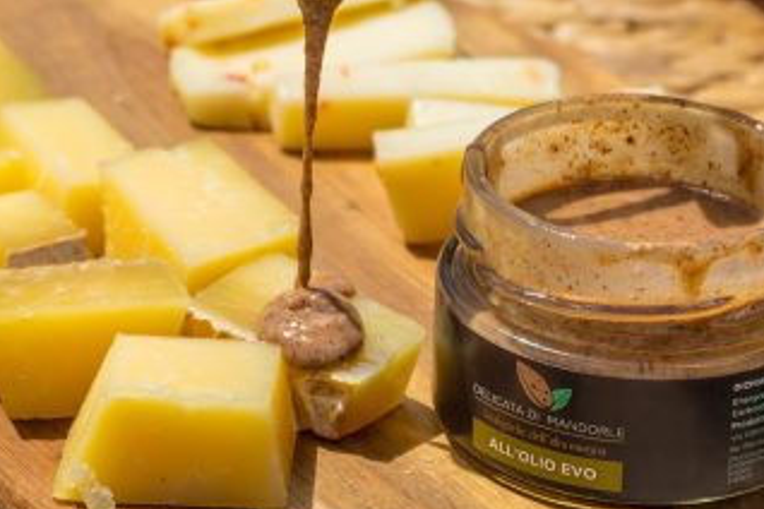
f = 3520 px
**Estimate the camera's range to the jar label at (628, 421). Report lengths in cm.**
It's 61.8 centimetres away.

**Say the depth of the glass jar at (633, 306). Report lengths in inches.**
That's 24.2 inches.

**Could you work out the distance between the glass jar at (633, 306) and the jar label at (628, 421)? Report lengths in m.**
It's about 0.021 metres.

